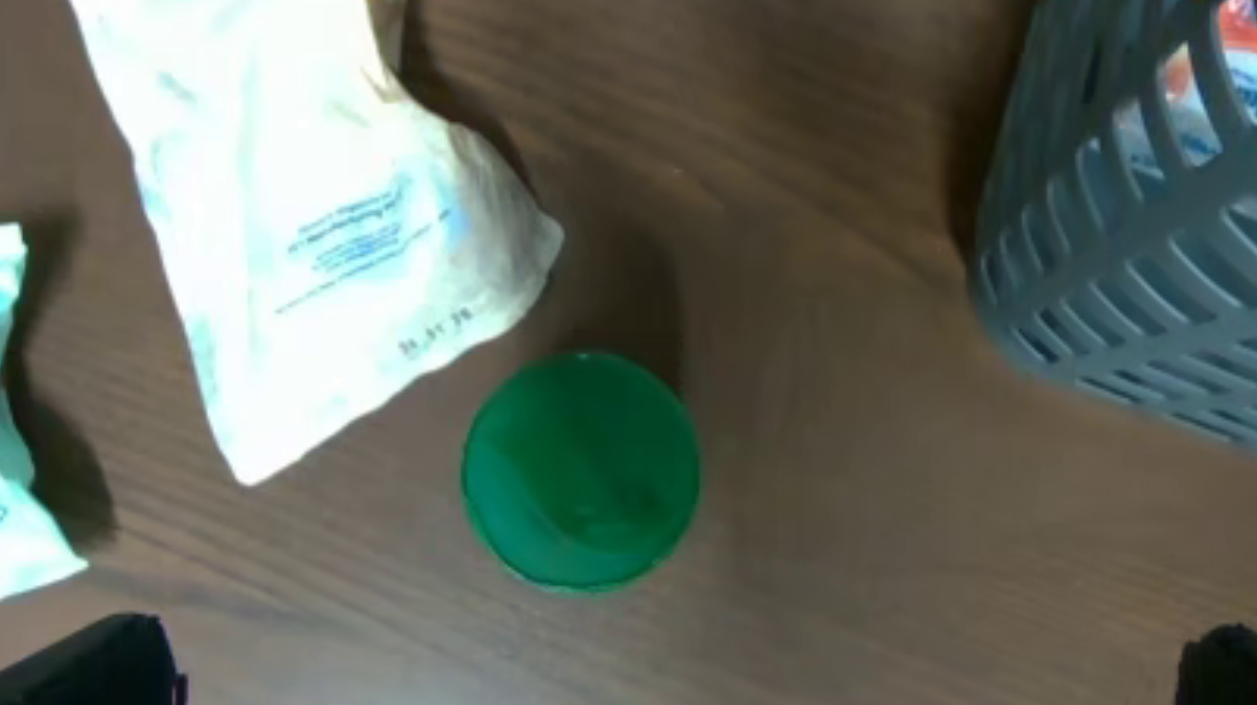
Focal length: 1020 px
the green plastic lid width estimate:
6.2 cm.
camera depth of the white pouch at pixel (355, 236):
32.9 cm.
